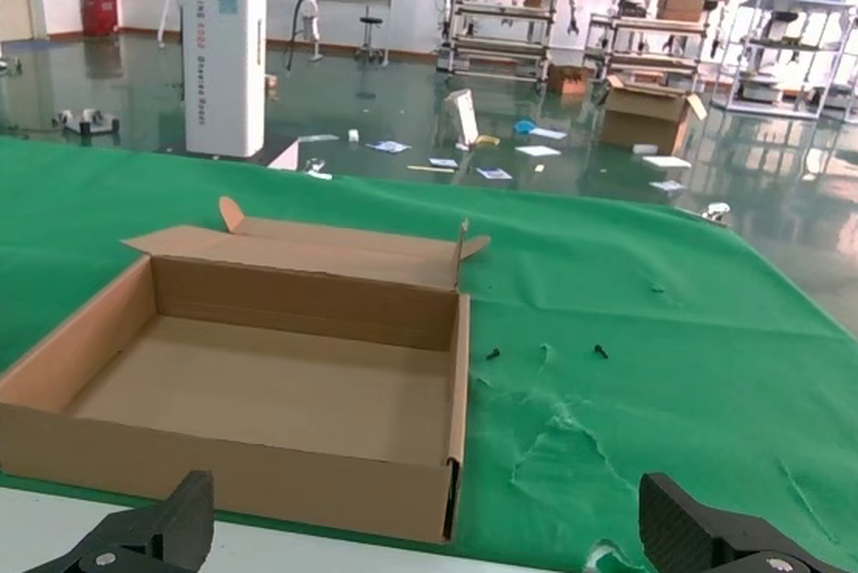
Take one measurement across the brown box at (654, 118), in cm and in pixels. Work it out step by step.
Physical span ~ 53.3 cm
Edge pixels: (606, 109), (686, 125)
Span in pixels = sqrt((686 - 606)**2 + (125 - 109)**2) = 82 px
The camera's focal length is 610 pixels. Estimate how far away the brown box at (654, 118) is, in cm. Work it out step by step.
Distance = focal length * physical span / span in pixels = 610 * 53.3 / 82 = 396.5 cm
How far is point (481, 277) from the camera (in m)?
0.59
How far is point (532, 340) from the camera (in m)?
0.50
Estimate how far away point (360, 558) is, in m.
0.30
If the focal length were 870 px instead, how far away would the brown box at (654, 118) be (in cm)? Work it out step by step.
Distance = focal length * physical span / span in pixels = 870 * 53.3 / 82 = 565.5 cm
